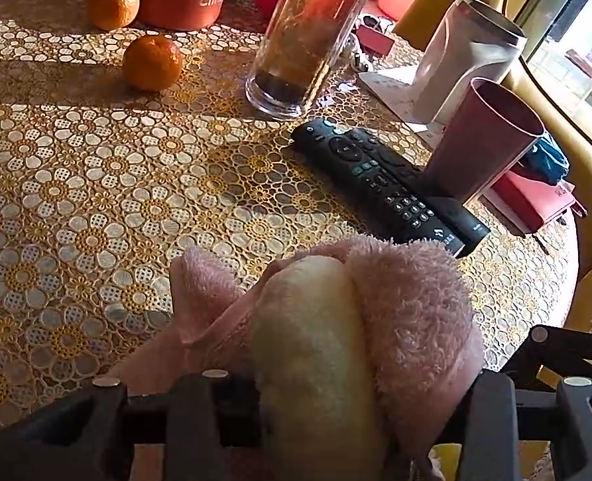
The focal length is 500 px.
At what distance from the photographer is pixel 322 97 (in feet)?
1.57

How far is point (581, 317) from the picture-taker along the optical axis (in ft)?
2.44

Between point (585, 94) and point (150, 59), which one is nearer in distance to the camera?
point (150, 59)

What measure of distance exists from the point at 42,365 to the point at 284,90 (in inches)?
11.36

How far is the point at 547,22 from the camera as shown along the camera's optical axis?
103.4cm

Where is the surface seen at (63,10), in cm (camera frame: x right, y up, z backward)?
(-24.0, 22.9, -42.5)

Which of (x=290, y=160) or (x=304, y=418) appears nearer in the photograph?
(x=304, y=418)

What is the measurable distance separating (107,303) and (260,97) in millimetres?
234

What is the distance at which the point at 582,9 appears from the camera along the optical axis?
2040 millimetres

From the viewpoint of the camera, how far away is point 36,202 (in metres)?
0.28

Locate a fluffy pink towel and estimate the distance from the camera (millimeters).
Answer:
[407,314], 106 millimeters

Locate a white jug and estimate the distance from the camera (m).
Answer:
(467, 56), 0.441 m

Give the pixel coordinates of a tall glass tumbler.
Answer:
(314, 16)

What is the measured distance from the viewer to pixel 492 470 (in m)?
0.06

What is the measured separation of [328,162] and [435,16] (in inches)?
26.93

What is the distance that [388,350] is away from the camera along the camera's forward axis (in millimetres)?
101

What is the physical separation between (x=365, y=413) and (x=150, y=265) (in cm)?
21.1

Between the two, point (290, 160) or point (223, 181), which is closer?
point (223, 181)

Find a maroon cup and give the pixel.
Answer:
[480,142]

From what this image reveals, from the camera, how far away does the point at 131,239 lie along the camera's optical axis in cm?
28.7

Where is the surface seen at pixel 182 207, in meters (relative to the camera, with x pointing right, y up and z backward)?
(-0.074, 0.021, -0.318)
